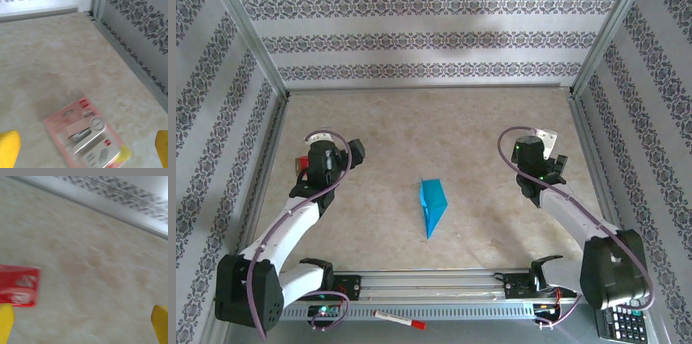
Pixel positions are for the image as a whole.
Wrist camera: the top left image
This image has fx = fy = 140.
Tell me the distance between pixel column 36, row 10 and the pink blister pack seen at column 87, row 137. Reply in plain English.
The pink blister pack seen at column 87, row 137 lies at a distance from pixel column 36, row 10 of about 0.418 m.
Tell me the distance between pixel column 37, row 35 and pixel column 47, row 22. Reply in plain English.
Pixel column 47, row 22 lies at a distance from pixel column 37, row 35 of about 0.067 m.
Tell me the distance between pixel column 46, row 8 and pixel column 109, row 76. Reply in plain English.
Pixel column 109, row 76 lies at a distance from pixel column 46, row 8 of about 0.314 m.
